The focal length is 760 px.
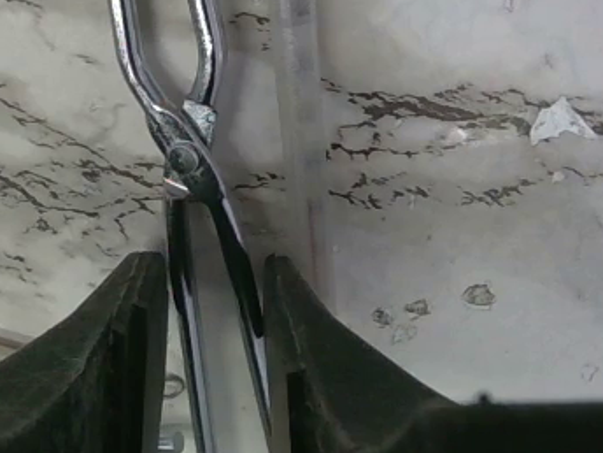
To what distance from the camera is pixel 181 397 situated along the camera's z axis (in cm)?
17.0

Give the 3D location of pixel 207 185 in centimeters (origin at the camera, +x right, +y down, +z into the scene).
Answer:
(-1.8, -0.8, 14.0)

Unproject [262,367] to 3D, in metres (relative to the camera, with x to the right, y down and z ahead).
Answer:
(-0.009, 0.029, 0.162)

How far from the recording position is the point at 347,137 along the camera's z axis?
13.7 cm

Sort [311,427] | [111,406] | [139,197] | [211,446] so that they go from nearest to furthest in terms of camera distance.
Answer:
[311,427]
[111,406]
[139,197]
[211,446]

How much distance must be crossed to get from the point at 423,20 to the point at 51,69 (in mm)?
66

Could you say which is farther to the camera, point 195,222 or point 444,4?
point 195,222

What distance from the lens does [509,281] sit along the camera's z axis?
0.489 ft

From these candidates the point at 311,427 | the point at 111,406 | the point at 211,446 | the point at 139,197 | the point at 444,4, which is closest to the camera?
the point at 311,427

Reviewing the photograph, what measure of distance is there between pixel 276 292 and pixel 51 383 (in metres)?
0.045

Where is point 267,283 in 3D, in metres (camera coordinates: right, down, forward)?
(-0.006, 0.010, 0.137)

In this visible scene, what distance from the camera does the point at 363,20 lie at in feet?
0.413

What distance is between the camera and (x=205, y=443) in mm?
171

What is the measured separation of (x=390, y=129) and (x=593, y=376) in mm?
67

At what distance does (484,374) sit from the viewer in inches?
6.32

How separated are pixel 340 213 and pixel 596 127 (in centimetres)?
4.7

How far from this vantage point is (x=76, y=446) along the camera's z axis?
0.073m

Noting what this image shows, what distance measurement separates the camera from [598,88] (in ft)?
0.424

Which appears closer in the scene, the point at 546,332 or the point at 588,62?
the point at 588,62

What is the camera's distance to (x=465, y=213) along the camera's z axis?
0.467 ft

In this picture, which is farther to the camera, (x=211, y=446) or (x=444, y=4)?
(x=211, y=446)

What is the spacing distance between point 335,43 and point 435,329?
62 mm

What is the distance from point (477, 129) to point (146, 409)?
0.073m
